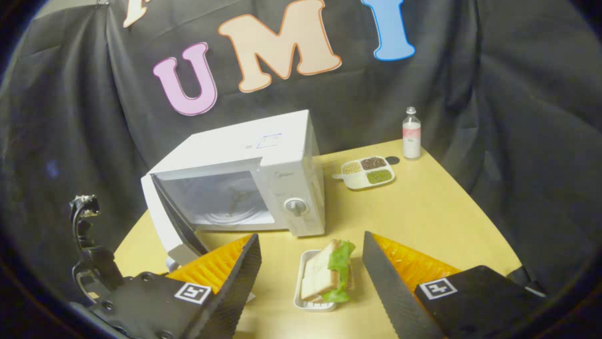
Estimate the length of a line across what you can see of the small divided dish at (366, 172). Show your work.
Actual size ≈ 18.0 cm
Edge pixels: (337, 178), (391, 167)
Size in the image = √((391 - 337)² + (178 - 167)²) = 55 px
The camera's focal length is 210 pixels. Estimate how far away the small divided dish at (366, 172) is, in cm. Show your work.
Distance = focal length · actual size / size in the image = 210 · 18.0 / 55 = 68.7 cm
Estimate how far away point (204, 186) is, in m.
0.689
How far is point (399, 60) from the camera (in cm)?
62.7
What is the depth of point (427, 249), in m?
0.347
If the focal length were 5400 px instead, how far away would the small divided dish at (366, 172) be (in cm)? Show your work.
Distance = focal length · actual size / size in the image = 5400 · 18.0 / 55 = 1767.3 cm
